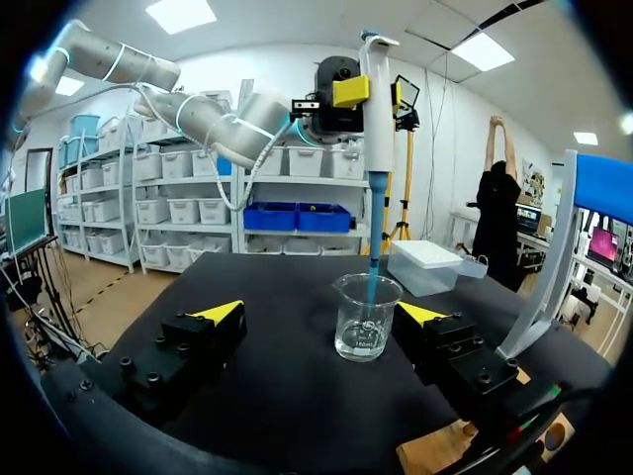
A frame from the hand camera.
Measured from the camera, the spot at column 248, row 64 is 5ft away.
Of the pair the spot at column 302, row 161 and the spot at column 395, row 192, the one farther out is the spot at column 395, row 192.
Relative to the camera, the spot at column 163, row 169 sits at a depth of 5ft.
